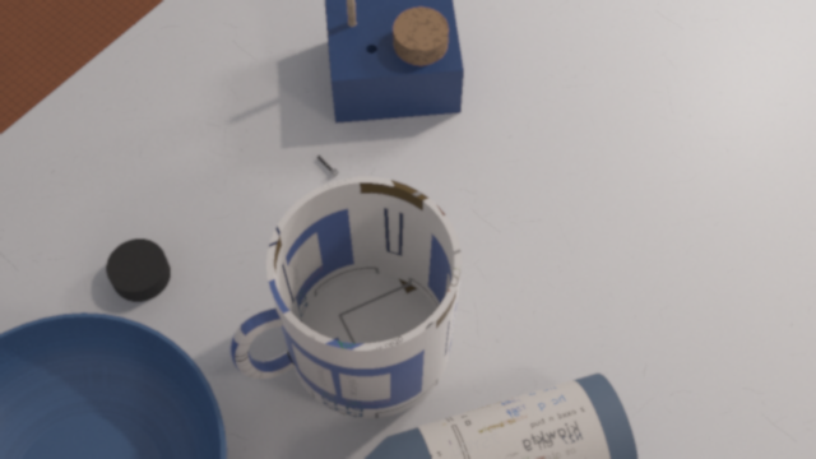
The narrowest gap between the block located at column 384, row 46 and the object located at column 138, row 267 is 5.6 inches.
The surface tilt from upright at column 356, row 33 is 90 degrees.
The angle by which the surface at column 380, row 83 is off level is 88 degrees.
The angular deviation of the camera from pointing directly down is 29 degrees.
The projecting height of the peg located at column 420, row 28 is 0.6 inches.
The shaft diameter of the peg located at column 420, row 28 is 1.4 inches.
